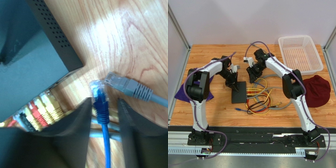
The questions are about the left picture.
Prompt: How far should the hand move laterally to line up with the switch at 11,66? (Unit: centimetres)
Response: The arm's lateral step to align the jaws with the switch at 11,66 is 10.2 centimetres left.

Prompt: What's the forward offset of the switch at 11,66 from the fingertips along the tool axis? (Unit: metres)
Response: The approach-axis offset between the TCP and the switch at 11,66 is 0.035 metres.

